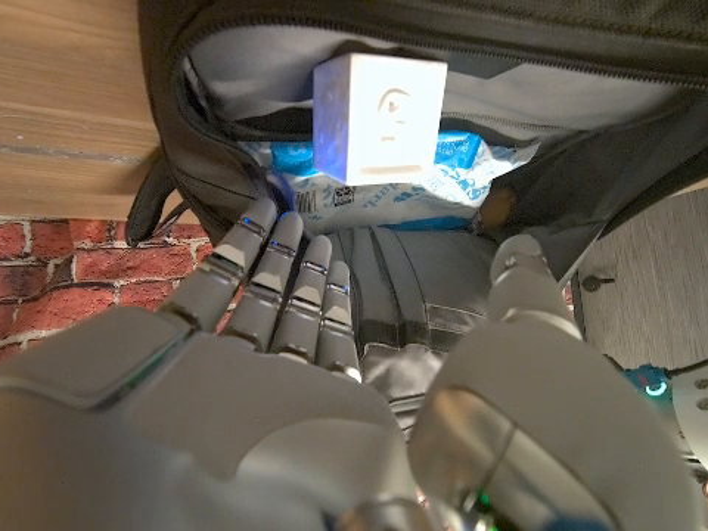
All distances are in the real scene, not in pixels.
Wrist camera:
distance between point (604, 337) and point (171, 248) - 221 centimeters
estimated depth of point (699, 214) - 159 centimeters
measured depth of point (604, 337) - 190 centimeters
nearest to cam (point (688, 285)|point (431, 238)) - point (431, 238)
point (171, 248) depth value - 62 centimeters
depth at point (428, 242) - 33 centimeters
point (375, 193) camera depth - 31 centimeters
